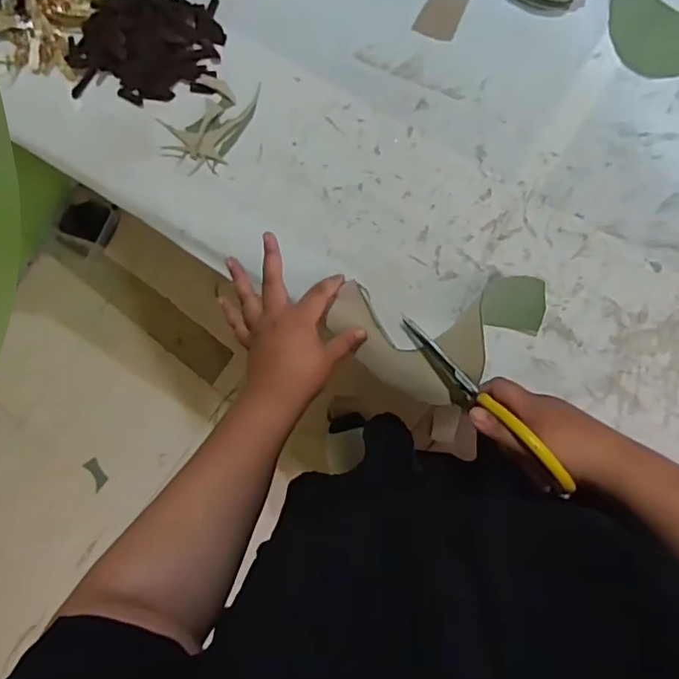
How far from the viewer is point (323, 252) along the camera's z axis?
0.590 metres

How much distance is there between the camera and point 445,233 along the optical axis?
1.907 feet

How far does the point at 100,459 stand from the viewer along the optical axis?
1461 mm

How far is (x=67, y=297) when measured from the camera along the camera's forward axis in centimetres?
141.8

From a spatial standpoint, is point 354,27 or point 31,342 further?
point 31,342

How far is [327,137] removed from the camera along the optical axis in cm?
59.6

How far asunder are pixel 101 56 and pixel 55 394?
1.069 metres

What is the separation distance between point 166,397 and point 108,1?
1.010 m

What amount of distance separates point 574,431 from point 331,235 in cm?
29.9

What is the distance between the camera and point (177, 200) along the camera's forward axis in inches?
23.36

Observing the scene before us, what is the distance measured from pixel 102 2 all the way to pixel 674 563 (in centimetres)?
75.3

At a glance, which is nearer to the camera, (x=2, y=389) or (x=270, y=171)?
(x=270, y=171)

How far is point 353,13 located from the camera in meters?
0.596

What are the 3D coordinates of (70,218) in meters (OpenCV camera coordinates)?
(-0.723, -0.326, 1.455)

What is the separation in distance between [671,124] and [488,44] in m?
0.192

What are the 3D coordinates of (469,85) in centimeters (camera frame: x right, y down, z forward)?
(12.9, -25.6, 57.8)

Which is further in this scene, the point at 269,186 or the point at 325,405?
the point at 325,405

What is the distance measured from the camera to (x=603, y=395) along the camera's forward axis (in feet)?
1.837

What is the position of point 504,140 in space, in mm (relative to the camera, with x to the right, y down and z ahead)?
(163, -199, 575)

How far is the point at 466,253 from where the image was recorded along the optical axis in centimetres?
57.7
